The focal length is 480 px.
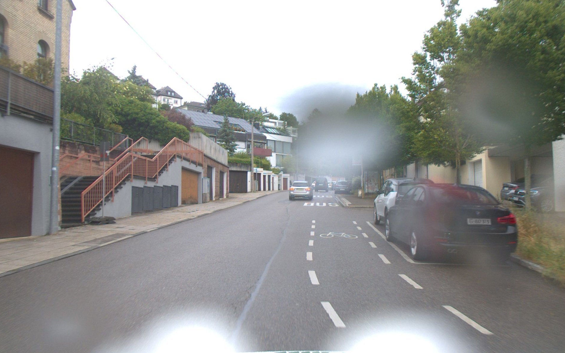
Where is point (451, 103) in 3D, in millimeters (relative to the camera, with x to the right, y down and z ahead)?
(4024, -1650, 11351)

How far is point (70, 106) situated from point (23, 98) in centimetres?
983

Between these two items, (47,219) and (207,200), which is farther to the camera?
(207,200)

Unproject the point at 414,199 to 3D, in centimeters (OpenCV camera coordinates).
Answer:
(284, 47, 1033)

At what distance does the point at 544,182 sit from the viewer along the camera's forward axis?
2022 cm

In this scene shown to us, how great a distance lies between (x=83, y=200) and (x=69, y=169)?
16.4 feet

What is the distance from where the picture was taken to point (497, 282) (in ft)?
25.1

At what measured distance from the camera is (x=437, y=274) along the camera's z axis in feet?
26.0

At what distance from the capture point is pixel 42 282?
741 centimetres

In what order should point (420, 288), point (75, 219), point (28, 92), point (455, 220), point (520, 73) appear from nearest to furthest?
point (420, 288), point (455, 220), point (520, 73), point (28, 92), point (75, 219)

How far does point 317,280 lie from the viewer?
23.5 feet

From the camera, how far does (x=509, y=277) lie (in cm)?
778

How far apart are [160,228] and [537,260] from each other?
428 inches

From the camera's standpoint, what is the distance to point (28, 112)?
42.6ft

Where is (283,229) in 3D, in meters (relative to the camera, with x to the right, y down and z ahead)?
(0.02, 1.53, 14.58)

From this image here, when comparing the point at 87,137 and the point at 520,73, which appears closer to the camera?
the point at 520,73

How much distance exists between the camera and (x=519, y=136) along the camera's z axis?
10.9m

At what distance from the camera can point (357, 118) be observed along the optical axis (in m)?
39.2

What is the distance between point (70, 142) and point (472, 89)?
636 inches

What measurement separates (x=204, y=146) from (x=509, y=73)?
23.2m

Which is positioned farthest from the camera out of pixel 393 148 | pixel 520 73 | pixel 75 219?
pixel 393 148

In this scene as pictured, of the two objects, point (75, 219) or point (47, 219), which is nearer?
point (47, 219)

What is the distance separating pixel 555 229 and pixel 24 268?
10.9 m
